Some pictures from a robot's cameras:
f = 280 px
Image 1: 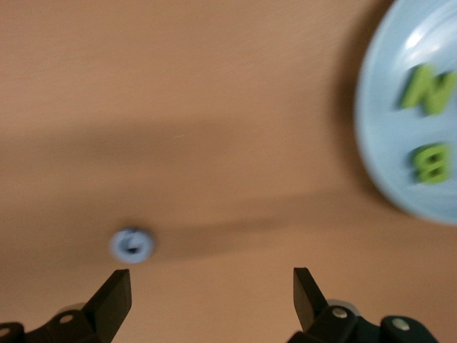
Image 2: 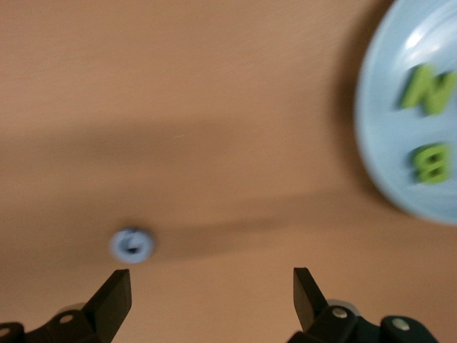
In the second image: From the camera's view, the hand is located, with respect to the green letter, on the left.
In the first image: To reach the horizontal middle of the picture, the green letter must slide left.
